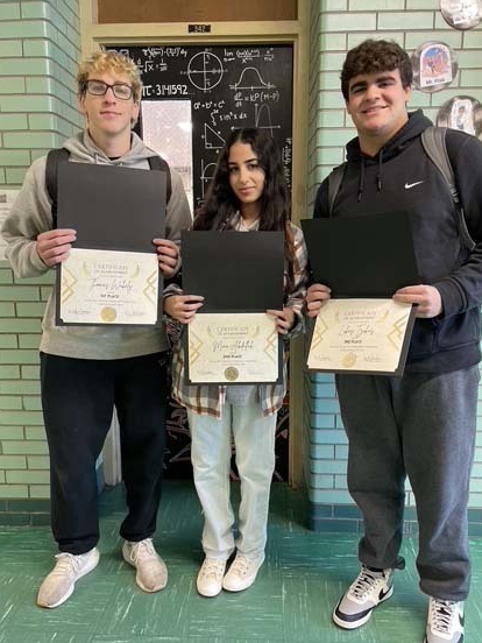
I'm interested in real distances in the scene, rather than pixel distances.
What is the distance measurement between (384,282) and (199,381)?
2.15 feet

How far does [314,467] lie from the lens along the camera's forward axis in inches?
93.4

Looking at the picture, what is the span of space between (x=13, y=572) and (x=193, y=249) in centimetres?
146

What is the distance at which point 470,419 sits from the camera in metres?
1.64

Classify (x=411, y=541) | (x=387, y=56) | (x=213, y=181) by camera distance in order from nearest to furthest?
(x=387, y=56)
(x=213, y=181)
(x=411, y=541)

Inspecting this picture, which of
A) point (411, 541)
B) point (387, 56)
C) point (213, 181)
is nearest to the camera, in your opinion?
point (387, 56)

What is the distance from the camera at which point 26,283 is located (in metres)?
2.33

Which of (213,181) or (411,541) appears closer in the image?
(213,181)

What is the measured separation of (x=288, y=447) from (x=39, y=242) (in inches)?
66.7

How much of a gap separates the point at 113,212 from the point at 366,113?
2.67 ft

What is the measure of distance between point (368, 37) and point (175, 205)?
3.39 ft

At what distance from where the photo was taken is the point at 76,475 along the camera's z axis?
1.94 meters

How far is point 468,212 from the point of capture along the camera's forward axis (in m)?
1.53

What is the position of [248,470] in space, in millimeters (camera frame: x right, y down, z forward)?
(27, 522, 1900)

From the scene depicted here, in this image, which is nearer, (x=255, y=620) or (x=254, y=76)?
(x=255, y=620)

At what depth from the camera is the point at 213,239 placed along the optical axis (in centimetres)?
171

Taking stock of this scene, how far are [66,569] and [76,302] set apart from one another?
101 centimetres

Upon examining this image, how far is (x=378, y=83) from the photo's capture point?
157cm

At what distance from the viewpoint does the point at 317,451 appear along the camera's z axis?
236 centimetres

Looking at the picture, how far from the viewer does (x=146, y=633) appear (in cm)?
175

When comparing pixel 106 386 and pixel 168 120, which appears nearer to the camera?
pixel 106 386

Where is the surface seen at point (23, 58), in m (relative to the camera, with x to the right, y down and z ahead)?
(-0.88, -1.06, 2.22)

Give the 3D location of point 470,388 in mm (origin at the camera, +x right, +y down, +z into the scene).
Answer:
(694, 202, 1628)
